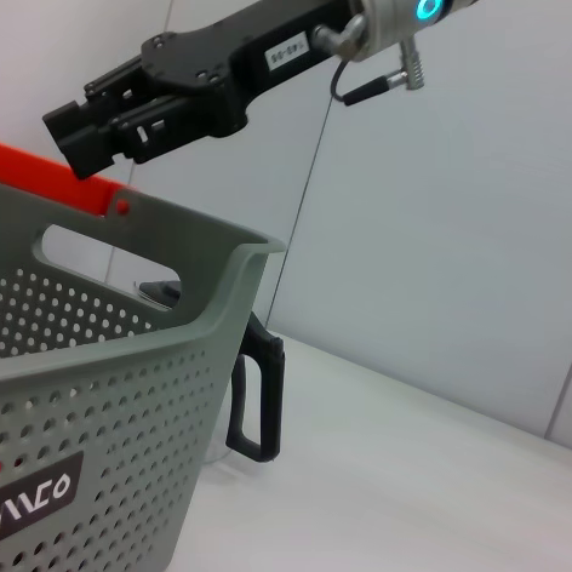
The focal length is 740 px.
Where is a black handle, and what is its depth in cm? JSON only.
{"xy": [261, 347], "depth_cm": 51.5}
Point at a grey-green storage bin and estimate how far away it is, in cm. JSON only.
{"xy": [52, 402], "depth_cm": 24.5}
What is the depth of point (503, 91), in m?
0.86
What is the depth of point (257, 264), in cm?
35.0
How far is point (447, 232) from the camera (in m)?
0.89
